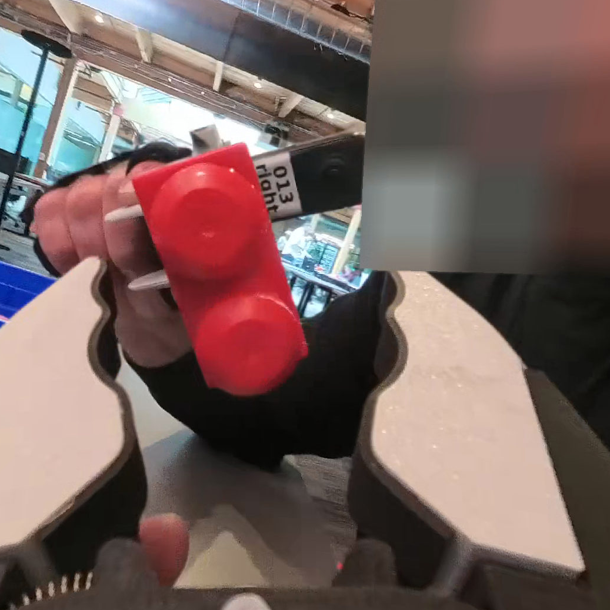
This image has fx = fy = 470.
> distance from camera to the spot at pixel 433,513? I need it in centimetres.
About 6.7 centimetres.
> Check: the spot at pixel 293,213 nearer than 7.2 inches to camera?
nope
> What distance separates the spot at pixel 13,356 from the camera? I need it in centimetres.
It's roughly 8.4 centimetres from the lens.
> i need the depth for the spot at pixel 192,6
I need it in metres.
That's 3.913 metres.
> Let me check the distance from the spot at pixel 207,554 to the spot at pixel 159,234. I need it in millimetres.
Estimated: 324 millimetres.
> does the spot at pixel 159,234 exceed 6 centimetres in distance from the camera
yep
